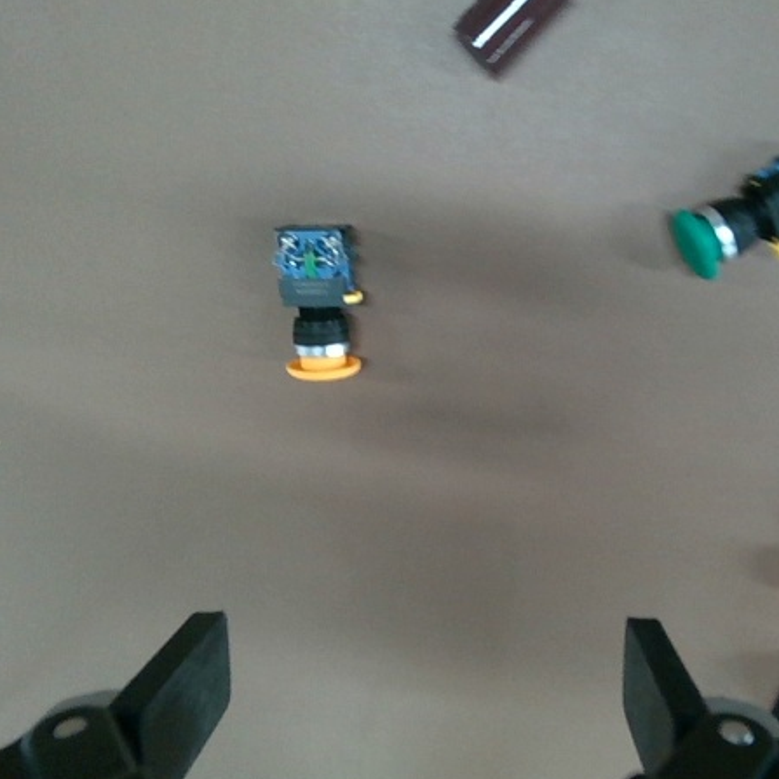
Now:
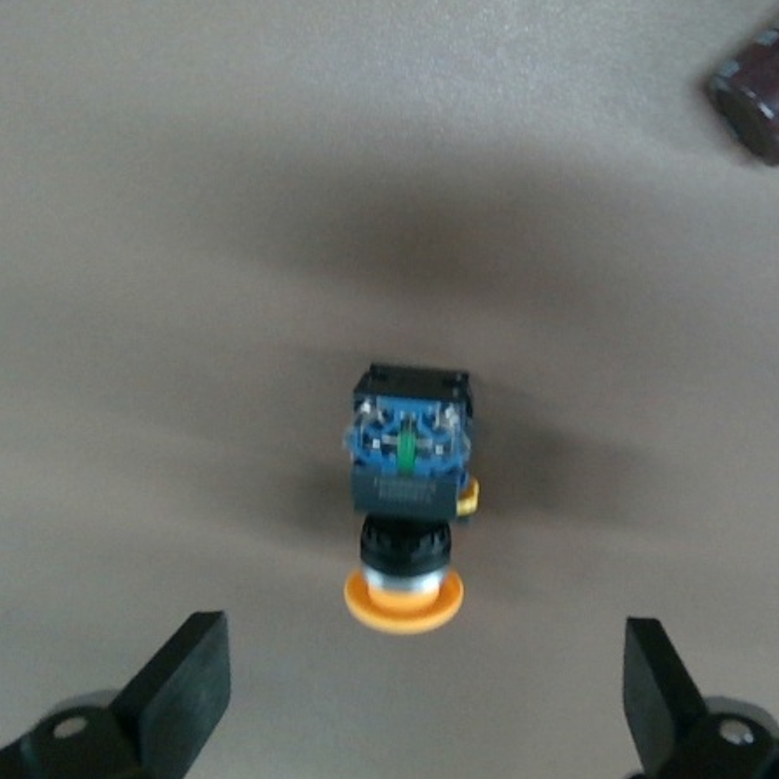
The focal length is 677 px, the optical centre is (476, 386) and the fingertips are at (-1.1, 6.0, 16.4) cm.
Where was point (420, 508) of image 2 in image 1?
[322, 299]
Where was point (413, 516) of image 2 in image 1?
[319, 305]
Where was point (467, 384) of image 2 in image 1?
[347, 228]
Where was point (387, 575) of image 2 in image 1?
[309, 347]
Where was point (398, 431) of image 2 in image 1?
[304, 252]
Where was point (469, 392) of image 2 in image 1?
[349, 235]
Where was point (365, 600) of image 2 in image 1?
[299, 368]
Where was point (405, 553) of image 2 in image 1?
[317, 330]
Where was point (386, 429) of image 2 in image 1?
[296, 252]
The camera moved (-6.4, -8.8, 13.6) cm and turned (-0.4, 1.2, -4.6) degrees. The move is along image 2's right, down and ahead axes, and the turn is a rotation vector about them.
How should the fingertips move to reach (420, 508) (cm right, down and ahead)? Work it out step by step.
Same point in image 1: (322, 299)
Lens distortion: small
With the camera's turn undone = (322, 299) rotated by (0.4, -1.2, 4.6) degrees = (315, 281)
Parallax in y = 281 - 508 = -227 px
Pixels from centre = 281 - 386 = -105 px
Depth = (focal length * move down - pixels from centre * move ahead) / parallax = (677 * (-8.8) - (-105) * 13.6) / (-227) = (-5957.6 - (-1428)) / (-227) = -4529.6 / (-227) = 20.0 cm
Right of the camera = (x - centre x) * depth / focal length = (420 - 476) * 20.0 / 677 = -1.7 cm
Down from the camera = (y - centre y) * depth / focal length = (508 - 386) * 20.0 / 677 = 3.6 cm
Offset = (right, down, depth) - fingertips = (-1.7, 3.6, 20.0) - (-1.1, 6.0, 16.4) = (-0.6, -2.4, 3.6) cm
Between the fingers? no
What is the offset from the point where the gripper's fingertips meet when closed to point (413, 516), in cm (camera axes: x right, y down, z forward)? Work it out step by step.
Same point in image 1: (319, 305)
Lens distortion: small
With the camera's turn undone = (319, 305) rotated by (0.4, -1.2, 4.6) degrees = (311, 287)
Parallax in y = 287 - 516 = -229 px
Pixels from centre = 287 - 386 = -99 px
Depth = (focal length * move down - pixels from centre * move ahead) / parallax = (677 * (-8.8) - (-99) * 13.6) / (-229) = (-5957.6 - (-1346.4)) / (-229) = -4611.2 / (-229) = 20.1 cm
Right of the camera = (x - centre x) * depth / focal length = (413 - 476) * 20.1 / 677 = -1.9 cm
Down from the camera = (y - centre y) * depth / focal length = (516 - 386) * 20.1 / 677 = 3.9 cm
Offset = (right, down, depth) - fingertips = (-1.9, 3.9, 20.1) - (-1.1, 6.0, 16.4) = (-0.8, -2.1, 3.7) cm
Between the fingers? no
